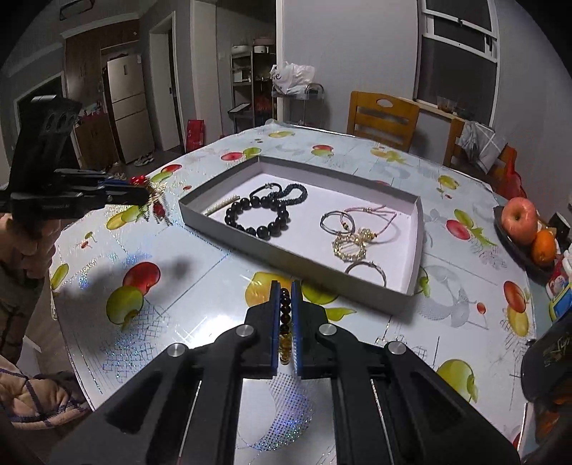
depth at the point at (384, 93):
102.0 cm
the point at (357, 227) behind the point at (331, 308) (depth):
8.9 cm
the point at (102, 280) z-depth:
20.9 cm
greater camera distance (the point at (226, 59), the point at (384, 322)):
The point at (226, 59)
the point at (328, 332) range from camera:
7.8 cm
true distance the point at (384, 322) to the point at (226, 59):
288.8 cm
